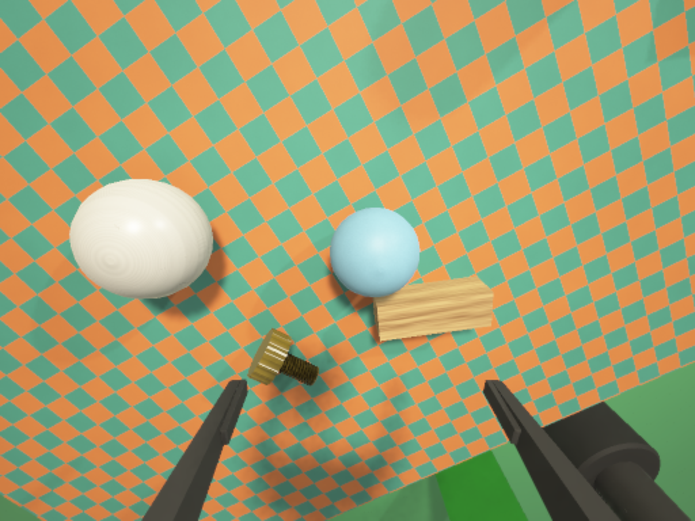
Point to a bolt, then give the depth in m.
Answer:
[276,358], 0.218 m

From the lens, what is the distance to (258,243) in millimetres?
222

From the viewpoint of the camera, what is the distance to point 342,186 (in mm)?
211

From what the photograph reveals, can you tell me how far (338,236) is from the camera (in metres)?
0.184

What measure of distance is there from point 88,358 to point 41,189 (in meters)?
0.133

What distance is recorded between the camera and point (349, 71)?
7.35 inches

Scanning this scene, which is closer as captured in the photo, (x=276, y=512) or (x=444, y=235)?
(x=444, y=235)

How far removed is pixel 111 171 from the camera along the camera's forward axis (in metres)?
0.199

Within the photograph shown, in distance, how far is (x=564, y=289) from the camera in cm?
25.1

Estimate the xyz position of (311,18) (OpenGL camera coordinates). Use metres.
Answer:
(-0.020, 0.137, -0.176)

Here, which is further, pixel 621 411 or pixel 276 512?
pixel 621 411

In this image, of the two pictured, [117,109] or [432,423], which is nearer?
[117,109]

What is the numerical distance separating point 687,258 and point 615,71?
16.3 centimetres

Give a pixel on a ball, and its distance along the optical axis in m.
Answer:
[375,253], 0.171 m

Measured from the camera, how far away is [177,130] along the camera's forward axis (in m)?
0.193

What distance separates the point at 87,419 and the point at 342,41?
14.03 inches

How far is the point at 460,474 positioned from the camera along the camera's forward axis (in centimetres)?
126.3

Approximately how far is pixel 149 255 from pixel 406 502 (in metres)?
1.863

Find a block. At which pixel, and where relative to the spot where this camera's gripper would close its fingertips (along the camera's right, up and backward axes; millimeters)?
(433, 308), offset (53, 14, -99)

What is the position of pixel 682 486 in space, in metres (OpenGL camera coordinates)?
(1.736, -1.173, -1.621)
